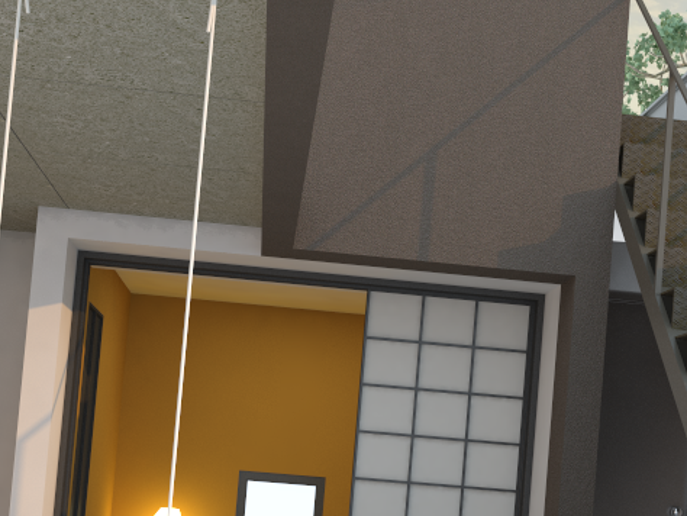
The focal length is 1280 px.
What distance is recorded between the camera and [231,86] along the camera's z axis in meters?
4.29

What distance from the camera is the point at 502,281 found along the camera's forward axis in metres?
6.80

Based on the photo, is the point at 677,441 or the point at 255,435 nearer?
the point at 677,441

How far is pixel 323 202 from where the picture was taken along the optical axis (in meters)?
6.39

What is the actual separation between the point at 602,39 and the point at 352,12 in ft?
4.15

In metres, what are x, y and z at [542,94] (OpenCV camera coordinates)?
(1.00, -0.81, 6.56)

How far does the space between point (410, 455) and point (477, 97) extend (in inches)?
76.8

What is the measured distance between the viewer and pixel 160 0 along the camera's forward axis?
3.58 m

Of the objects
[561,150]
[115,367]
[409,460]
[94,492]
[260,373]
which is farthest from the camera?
[260,373]

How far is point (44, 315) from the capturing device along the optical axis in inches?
256

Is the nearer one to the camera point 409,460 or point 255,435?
point 409,460

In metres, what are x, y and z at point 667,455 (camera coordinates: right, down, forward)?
(1.73, 1.05, 6.72)

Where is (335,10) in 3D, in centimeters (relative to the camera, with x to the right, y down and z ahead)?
(-4, -121, 655)

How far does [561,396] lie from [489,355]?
0.76 m

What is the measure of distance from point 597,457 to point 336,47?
2.51m

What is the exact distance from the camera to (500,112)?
6526 millimetres

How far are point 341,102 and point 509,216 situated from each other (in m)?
1.01

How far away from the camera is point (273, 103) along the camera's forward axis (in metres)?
3.93

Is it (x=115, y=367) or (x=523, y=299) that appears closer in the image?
(x=523, y=299)

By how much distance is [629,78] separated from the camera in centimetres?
1363

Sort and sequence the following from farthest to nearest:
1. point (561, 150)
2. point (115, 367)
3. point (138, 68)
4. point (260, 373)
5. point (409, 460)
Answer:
point (260, 373) > point (115, 367) > point (409, 460) > point (561, 150) > point (138, 68)

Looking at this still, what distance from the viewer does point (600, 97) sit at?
6576 mm

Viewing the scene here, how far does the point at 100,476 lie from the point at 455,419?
285 centimetres
